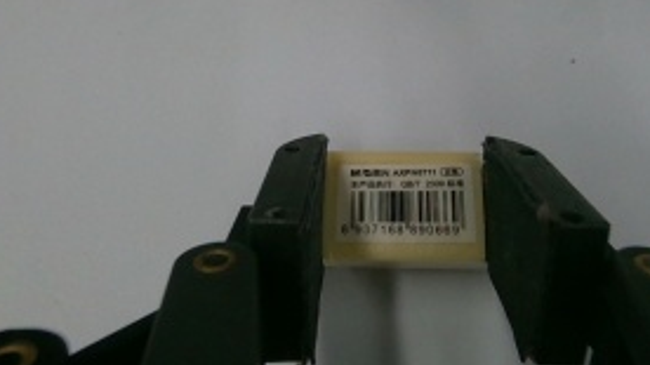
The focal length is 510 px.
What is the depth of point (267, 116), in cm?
13.1
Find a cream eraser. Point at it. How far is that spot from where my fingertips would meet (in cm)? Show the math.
Where the fingertips would meet: pixel (393, 168), depth ≈ 11.2 cm
Cream eraser: pixel (403, 215), depth ≈ 8.8 cm
Ahead = object depth - fingertip depth = 8.8 - 11.2 = -2.4 cm
Right of the fingertips ≈ 0.0 cm
Down from the fingertips ≈ 0.7 cm
Straight-line distance = √(ahead² + right² + down²) = √((-2.4)² + 0.0² + 0.7²) = 2.5 cm
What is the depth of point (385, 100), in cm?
13.0
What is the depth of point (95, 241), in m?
0.122
